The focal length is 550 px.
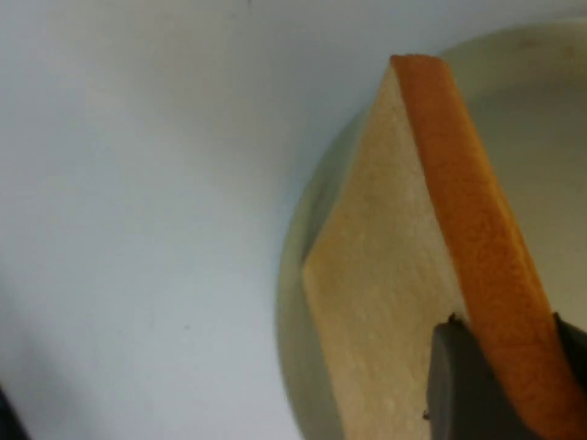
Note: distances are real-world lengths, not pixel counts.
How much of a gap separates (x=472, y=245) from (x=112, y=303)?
0.297 metres

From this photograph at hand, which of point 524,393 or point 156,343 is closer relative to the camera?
point 524,393

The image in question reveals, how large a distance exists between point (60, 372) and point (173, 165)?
0.170m

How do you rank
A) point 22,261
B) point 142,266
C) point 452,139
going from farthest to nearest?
point 22,261, point 142,266, point 452,139

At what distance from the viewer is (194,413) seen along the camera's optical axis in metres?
0.298

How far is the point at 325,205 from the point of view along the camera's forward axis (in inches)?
9.94

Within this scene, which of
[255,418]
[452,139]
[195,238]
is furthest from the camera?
[195,238]

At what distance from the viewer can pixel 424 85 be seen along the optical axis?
0.134m

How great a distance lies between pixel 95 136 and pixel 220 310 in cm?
18.0

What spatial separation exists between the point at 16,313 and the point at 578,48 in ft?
1.357

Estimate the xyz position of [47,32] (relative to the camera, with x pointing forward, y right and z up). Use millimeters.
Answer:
(466, -206, 157)

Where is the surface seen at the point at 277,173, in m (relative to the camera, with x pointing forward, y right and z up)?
(0.289, -0.008, 0.024)

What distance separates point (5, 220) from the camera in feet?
1.517

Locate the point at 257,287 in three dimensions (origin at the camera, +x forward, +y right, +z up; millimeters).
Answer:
(285, -18, -35)

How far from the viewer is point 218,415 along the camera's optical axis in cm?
28.7

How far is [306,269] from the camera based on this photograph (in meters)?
0.259

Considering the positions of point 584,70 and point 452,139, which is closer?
point 452,139

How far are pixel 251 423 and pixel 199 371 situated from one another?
1.75 inches

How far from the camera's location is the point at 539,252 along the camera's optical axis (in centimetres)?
20.6

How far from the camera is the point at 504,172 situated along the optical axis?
0.708 ft

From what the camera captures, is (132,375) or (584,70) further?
(132,375)

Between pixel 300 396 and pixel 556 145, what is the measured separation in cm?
14.5

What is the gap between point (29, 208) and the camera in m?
0.441
